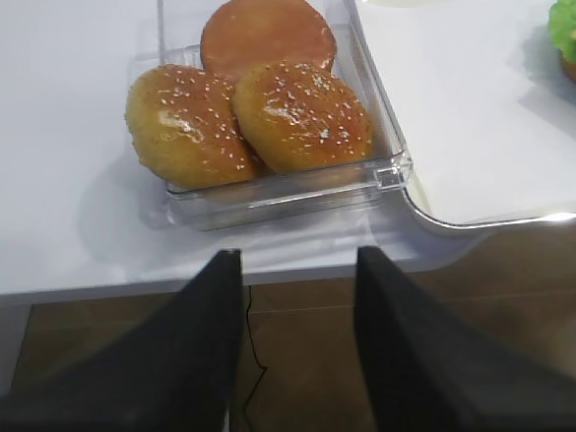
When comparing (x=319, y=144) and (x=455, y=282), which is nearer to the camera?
(x=319, y=144)

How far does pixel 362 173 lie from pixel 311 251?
57mm

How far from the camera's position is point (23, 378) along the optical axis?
1064 mm

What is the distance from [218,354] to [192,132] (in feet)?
0.563

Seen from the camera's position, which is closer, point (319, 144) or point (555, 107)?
point (319, 144)

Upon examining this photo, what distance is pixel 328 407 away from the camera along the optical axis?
0.995 meters

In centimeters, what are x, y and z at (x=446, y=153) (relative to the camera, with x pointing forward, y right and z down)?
(31.3, 10.4, -4.1)

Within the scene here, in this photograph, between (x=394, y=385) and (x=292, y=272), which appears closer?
(x=394, y=385)

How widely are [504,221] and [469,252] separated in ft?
0.116

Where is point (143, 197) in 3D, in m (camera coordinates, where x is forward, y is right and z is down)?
(0.312, -0.093, -0.012)

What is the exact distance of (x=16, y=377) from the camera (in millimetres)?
1066

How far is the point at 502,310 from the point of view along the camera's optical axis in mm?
1064

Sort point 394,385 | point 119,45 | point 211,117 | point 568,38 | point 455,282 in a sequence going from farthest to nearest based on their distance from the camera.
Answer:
point 455,282, point 119,45, point 568,38, point 211,117, point 394,385

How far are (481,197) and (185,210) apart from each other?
177 millimetres

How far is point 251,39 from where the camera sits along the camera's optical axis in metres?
0.347

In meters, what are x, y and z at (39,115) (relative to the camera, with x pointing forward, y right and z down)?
(0.355, -0.182, -0.074)

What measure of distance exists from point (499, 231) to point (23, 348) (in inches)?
44.28

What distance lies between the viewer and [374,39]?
0.373 meters

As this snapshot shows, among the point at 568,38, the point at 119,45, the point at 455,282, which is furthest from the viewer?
the point at 455,282

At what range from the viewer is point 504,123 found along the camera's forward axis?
1.059 ft

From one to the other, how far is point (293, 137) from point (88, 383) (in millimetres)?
208

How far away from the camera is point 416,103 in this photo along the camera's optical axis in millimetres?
337

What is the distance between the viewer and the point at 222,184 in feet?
0.840
